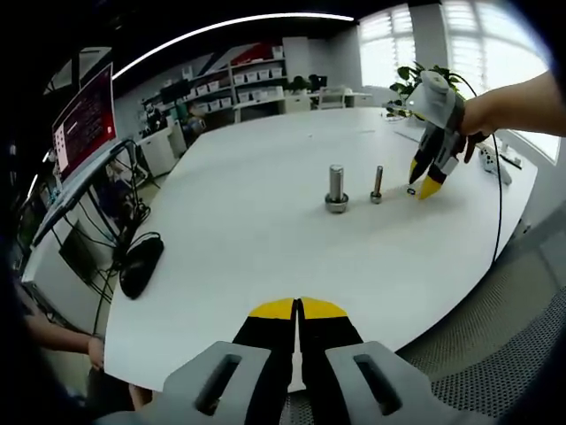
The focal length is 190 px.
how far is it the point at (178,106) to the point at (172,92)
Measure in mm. Between the point at (178,106) and the point at (172,92), the distance is 377 mm.
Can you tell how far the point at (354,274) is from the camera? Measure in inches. Along the camera's viewing axis, the point at (354,274) is 7.4 in out.
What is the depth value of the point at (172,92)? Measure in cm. Along the camera's viewing axis, the point at (172,92) is 268.4 cm out.
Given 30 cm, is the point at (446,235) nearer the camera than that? yes
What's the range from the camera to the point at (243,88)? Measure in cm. The range from the camera to the point at (243,88) is 421.1 cm.
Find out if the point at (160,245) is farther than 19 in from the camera no
